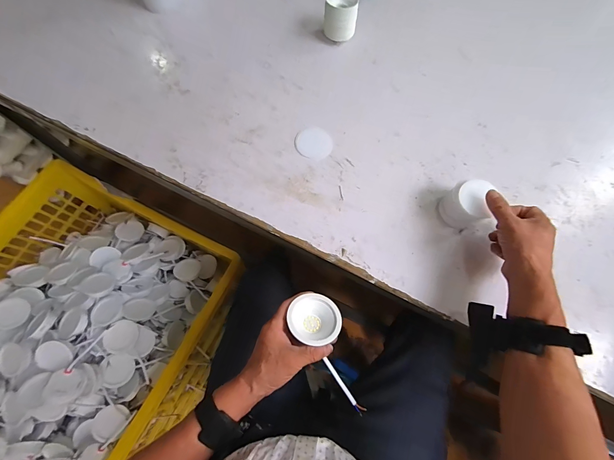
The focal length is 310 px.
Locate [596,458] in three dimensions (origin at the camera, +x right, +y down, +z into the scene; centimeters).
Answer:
(25.0, 19.7, 25.0)

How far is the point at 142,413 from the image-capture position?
689 millimetres

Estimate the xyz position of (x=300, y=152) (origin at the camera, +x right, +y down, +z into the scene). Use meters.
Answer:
(-0.010, -0.130, 0.519)

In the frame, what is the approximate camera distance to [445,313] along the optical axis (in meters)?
0.423

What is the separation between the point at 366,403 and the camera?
510mm

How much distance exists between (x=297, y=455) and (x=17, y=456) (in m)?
0.762

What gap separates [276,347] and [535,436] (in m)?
0.278

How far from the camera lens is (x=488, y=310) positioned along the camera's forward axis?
1.206 ft

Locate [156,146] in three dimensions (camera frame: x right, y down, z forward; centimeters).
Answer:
(-24.8, -13.8, 52.2)

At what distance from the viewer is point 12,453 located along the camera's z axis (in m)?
0.689

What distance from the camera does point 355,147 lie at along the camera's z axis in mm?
520

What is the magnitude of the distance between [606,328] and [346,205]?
0.409 m

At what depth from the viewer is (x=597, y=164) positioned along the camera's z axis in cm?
50.6

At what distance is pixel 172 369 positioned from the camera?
727 mm

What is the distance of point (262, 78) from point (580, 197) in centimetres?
58.2

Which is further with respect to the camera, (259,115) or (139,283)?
(139,283)

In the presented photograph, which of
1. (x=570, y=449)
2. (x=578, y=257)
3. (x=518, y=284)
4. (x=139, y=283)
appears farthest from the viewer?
(x=139, y=283)

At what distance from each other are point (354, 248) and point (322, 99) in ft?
0.925

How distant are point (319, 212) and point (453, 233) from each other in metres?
0.210

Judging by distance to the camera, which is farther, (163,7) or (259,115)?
(163,7)

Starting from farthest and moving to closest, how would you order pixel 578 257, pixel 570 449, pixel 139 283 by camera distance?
pixel 139 283, pixel 578 257, pixel 570 449

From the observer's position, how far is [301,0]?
0.635 meters
